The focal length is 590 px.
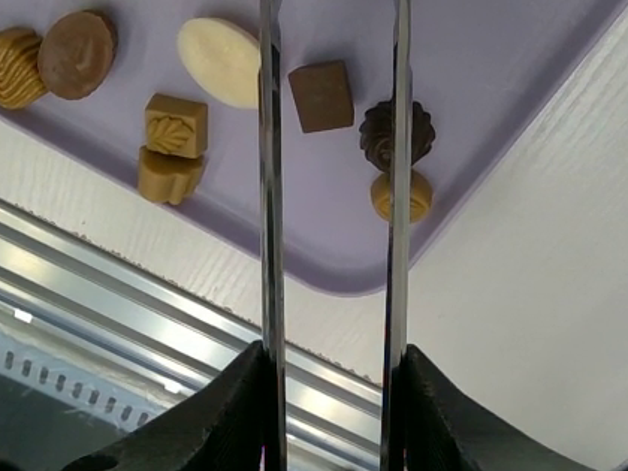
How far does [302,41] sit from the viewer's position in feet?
0.744

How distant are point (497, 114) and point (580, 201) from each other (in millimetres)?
54

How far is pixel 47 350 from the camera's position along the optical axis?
350mm

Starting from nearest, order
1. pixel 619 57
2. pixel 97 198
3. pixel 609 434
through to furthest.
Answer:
1. pixel 619 57
2. pixel 97 198
3. pixel 609 434

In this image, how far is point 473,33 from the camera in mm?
213

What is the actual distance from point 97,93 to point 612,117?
0.682ft

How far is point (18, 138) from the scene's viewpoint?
0.277 m

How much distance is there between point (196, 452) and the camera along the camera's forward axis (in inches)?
3.12

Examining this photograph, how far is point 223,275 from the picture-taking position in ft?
0.978

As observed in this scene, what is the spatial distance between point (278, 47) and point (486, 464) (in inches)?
7.36

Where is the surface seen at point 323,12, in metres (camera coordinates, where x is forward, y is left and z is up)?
(0.220, -0.004, 0.081)

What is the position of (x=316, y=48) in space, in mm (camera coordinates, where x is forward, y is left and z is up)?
(227, -1, 70)

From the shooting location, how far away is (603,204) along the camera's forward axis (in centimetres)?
23.9

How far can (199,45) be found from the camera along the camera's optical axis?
22.2 cm

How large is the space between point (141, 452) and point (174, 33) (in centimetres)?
19.0

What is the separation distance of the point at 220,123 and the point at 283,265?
7.0 cm

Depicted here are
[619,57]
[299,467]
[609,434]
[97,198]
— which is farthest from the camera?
[299,467]

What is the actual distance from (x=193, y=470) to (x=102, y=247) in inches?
9.84

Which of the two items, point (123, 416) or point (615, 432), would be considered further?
point (123, 416)

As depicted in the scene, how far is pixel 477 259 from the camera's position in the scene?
0.867ft

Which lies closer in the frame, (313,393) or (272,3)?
(272,3)

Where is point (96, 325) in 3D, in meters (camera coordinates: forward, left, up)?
(0.333, 0.122, -0.051)
